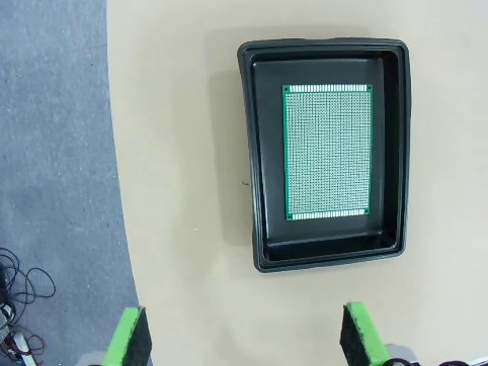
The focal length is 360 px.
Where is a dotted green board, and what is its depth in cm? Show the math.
Position in the image: (327, 117)
Edges: (327, 85), (329, 217)
Apparent span = sqrt((329 - 327)^2 + (217 - 85)^2) = 132 px
Real span ≈ 11.8 cm
Distance = focal length * real span / apparent span = 360 * 11.8 / 132 = 32.2 cm
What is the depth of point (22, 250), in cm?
128.6
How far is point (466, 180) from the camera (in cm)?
32.7
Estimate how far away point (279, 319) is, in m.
0.37
